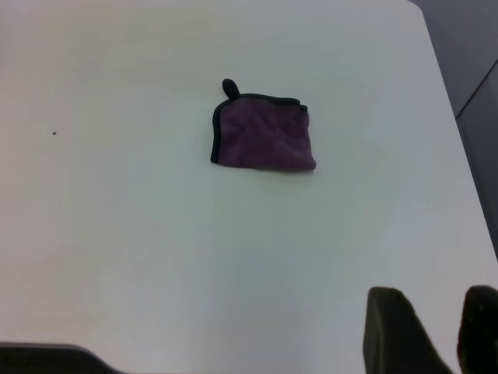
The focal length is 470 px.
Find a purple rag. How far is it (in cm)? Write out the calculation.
Pixel: (263, 134)
Endpoints: (213, 121), (308, 130)
Span in pixels = √((308 - 213)² + (130 - 121)²) = 95 px
True span ≈ 12.1 cm
Distance from the camera = focal length · true span / span in pixels = 470 · 12.1 / 95 = 59.9 cm
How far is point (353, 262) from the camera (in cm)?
52.5
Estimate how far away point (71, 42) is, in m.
0.650
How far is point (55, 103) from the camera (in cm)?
59.2
